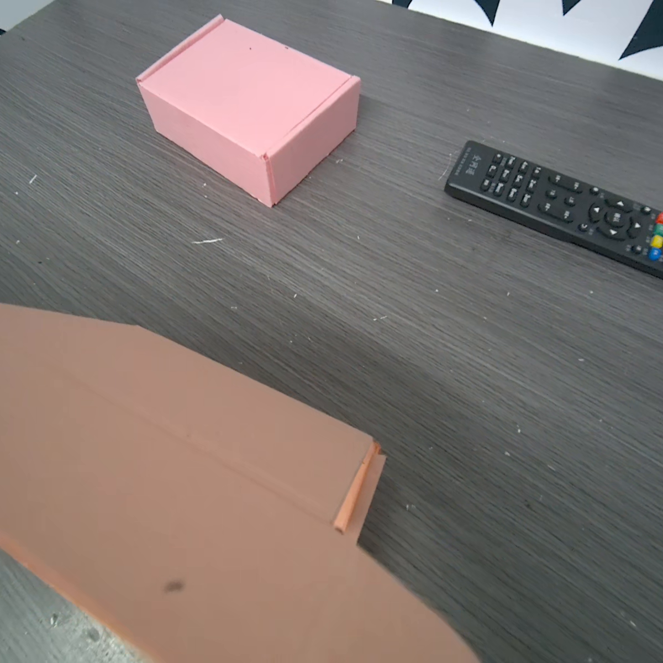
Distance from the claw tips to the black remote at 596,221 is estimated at 0.26 metres.
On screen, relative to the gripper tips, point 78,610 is lower.
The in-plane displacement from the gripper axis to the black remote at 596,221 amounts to 0.19 metres right and 0.04 metres up.
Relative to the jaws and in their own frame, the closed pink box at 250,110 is 0.04 metres left, 0.10 metres up and 0.26 metres forward.
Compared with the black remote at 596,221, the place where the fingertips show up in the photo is lower.
